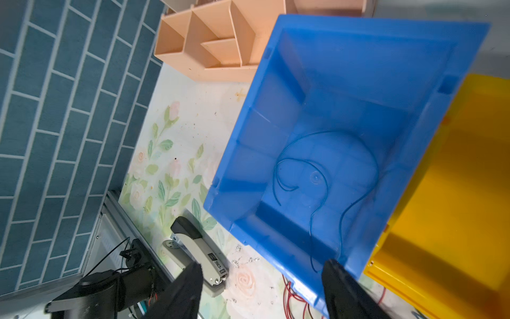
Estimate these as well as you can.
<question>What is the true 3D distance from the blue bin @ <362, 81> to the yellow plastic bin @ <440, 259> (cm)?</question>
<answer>About 19.0cm.</answer>
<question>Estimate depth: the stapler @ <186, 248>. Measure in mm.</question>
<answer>About 328mm.</answer>
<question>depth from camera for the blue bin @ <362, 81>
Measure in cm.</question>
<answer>About 19.1cm.</answer>
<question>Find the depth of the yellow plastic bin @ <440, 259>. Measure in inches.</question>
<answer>About 7.2in.</answer>
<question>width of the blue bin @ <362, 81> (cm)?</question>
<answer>About 14.8cm.</answer>
